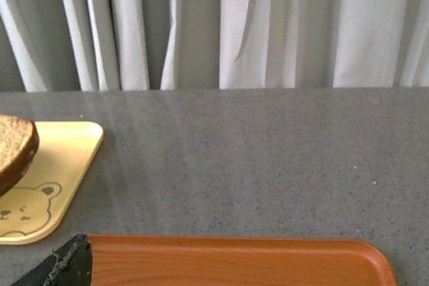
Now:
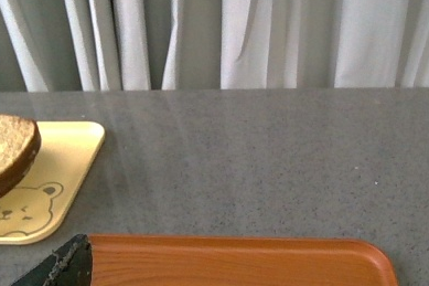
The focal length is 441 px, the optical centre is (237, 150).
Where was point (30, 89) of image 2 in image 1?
[28, 90]
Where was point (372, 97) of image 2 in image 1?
[370, 97]
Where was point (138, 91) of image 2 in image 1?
[137, 91]
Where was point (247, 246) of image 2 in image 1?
[245, 246]
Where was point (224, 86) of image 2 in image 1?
[223, 86]
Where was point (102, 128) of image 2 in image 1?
[100, 128]
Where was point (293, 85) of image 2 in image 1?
[292, 85]
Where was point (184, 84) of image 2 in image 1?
[183, 84]
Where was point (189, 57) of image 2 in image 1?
[187, 58]
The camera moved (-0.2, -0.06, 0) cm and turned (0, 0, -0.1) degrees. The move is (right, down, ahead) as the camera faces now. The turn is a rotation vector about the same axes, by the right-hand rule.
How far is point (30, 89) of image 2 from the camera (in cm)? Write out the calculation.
Same point in image 1: (28, 90)
Lens distortion: small
Without the rotation = (28, 90) rotated by (0, 0, 0.1) degrees = (28, 90)
Disparity in x = 28 - 30 = -2 px, too small to triangulate
Depth ≈ 72.9 cm
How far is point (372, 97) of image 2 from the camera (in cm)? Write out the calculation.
Same point in image 1: (370, 97)
Lens distortion: small
Without the rotation = (370, 97) rotated by (0, 0, 0.1) degrees = (370, 97)
Disparity in x = 370 - 372 = -2 px, too small to triangulate
Depth ≈ 68.6 cm
